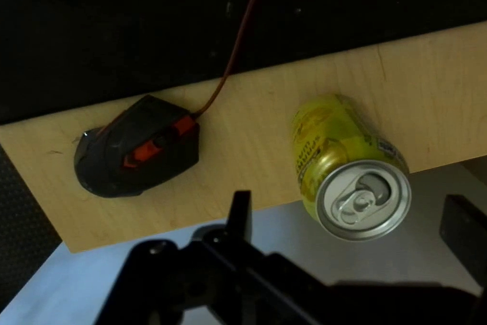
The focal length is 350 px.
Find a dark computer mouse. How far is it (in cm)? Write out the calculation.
Position in the image: (134, 152)
Edge pixels: (81, 183), (192, 116)
Apparent span = √((192 - 81)² + (183 - 116)²) = 130 px
Real span ≈ 10.6 cm
Distance = focal length × real span / apparent span = 350 × 10.6 / 130 = 28.5 cm
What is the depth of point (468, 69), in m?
0.288
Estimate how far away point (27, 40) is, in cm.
26.2
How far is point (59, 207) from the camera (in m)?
0.326
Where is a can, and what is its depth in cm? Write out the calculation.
Position in the image: (352, 169)
Edge pixels: (305, 207), (379, 137)
Apparent span = √((379 - 305)² + (207 - 137)²) = 102 px
Real span ≈ 5.6 cm
Distance = focal length × real span / apparent span = 350 × 5.6 / 102 = 19.2 cm
